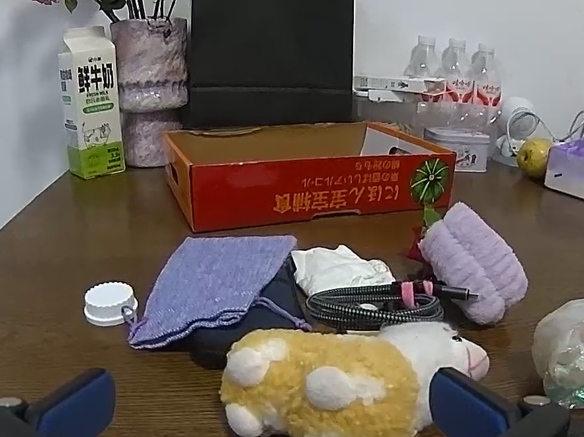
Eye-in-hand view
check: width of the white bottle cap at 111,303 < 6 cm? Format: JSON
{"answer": true}
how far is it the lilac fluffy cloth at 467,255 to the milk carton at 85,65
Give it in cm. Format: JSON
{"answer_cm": 59.2}
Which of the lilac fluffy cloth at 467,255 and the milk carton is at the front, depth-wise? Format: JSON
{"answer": "lilac fluffy cloth"}
